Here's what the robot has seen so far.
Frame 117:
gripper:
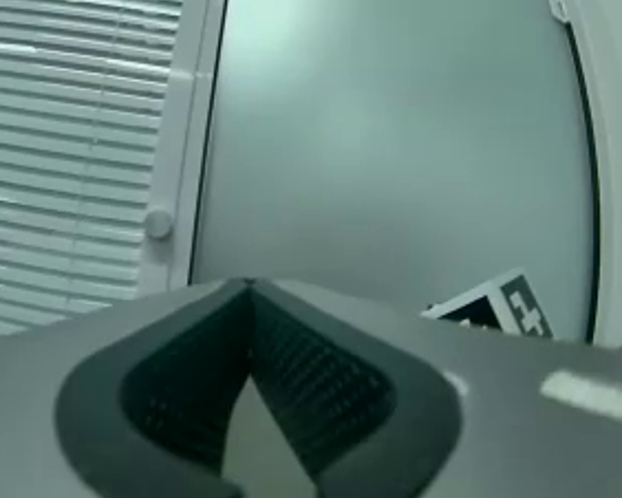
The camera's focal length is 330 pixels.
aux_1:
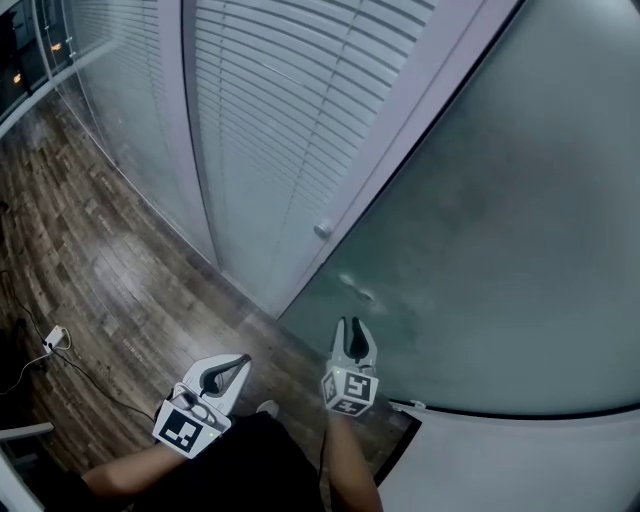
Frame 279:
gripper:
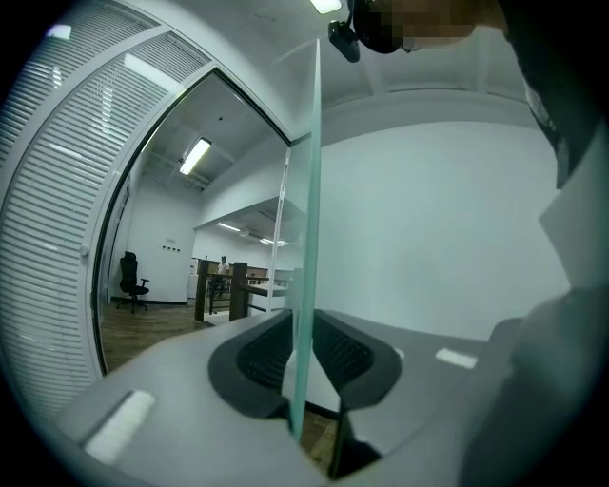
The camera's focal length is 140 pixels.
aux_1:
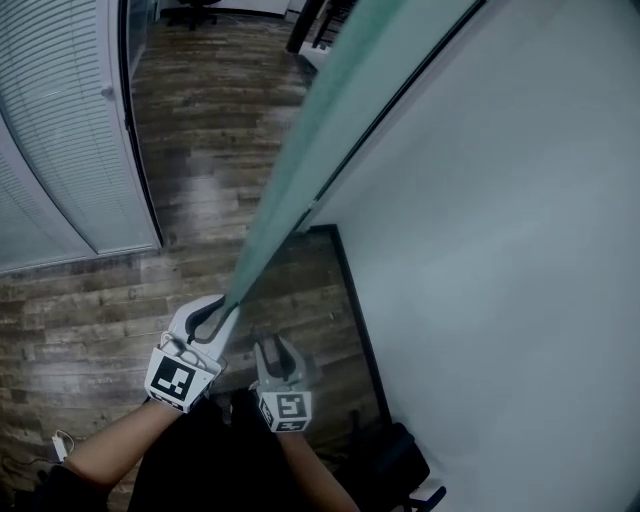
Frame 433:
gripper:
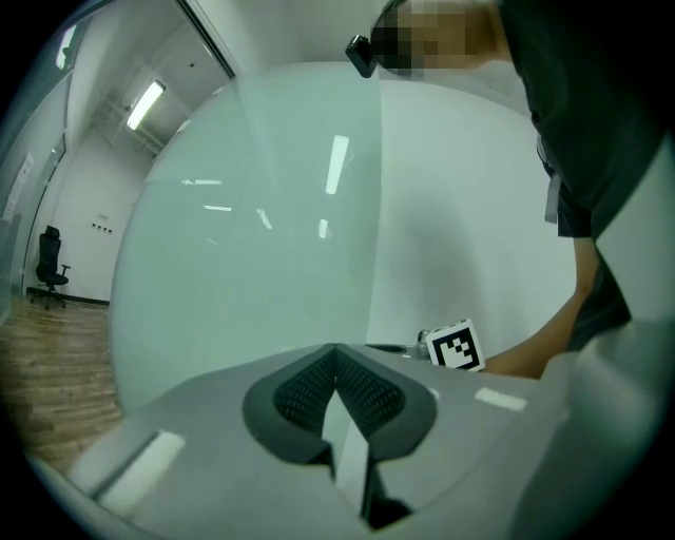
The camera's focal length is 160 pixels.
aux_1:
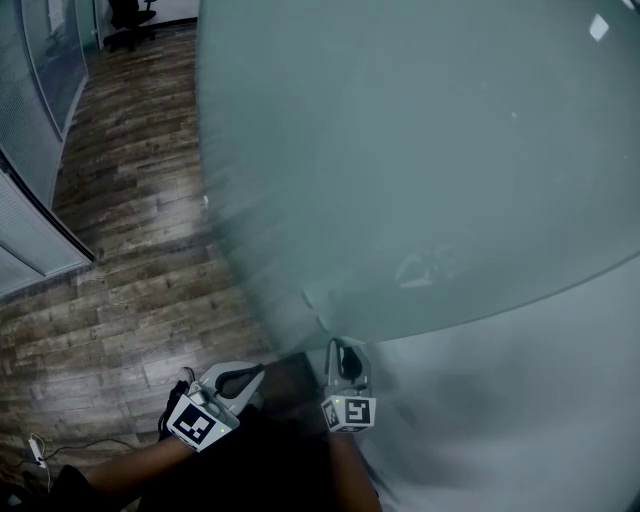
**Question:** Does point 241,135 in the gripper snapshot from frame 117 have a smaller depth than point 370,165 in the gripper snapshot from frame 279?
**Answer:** yes

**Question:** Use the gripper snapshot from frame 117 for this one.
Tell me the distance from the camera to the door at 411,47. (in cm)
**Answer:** about 46.3 cm

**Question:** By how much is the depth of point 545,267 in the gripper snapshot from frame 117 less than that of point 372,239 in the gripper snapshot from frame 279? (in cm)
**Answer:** 28.7 cm

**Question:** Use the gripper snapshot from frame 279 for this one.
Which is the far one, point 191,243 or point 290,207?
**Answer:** point 191,243

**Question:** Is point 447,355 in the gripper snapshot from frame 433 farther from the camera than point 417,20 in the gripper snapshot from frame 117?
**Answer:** no

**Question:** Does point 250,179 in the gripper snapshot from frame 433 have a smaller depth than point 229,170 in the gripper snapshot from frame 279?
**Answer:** yes

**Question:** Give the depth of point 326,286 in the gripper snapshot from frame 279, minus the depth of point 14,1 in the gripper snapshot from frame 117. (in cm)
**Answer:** 73.6 cm

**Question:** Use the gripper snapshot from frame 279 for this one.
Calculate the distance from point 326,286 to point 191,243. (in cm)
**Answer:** about 375.2 cm

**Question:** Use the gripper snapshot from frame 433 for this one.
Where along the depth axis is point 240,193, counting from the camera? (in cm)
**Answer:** about 37.8 cm

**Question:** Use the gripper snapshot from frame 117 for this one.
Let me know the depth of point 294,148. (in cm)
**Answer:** about 41.4 cm

